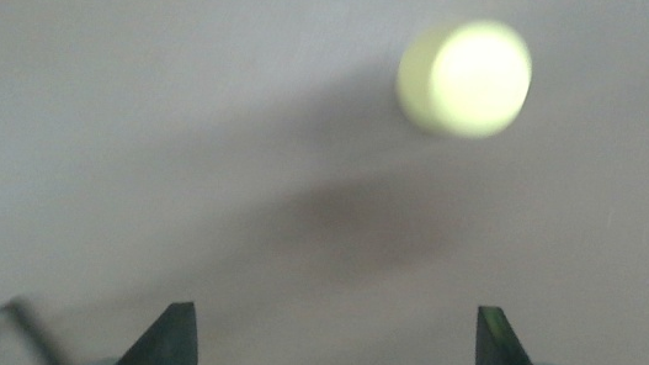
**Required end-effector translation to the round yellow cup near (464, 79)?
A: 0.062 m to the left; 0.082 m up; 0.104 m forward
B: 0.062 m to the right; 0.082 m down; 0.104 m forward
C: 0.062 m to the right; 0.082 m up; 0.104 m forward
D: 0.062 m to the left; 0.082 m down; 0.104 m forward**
C: 0.062 m to the right; 0.082 m up; 0.104 m forward

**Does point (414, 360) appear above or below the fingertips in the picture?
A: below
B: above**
A: below

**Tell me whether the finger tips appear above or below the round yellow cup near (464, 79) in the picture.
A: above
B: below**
B: below

